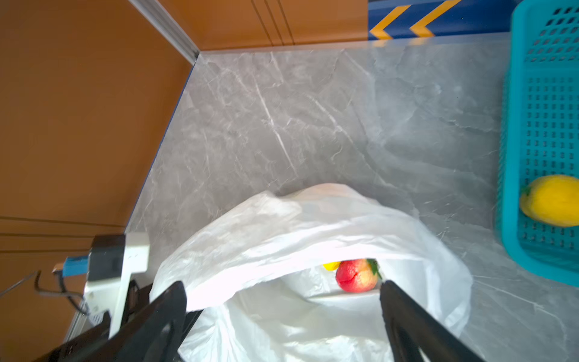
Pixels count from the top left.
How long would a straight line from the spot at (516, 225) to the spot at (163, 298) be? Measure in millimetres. 338 millimetres
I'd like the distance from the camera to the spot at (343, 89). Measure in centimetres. 47.2 centimetres
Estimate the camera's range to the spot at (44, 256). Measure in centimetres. 51.1 centimetres
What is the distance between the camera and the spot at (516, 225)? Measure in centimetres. 22.4 centimetres
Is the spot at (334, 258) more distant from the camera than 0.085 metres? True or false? true
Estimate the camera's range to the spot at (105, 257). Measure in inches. 7.4 inches
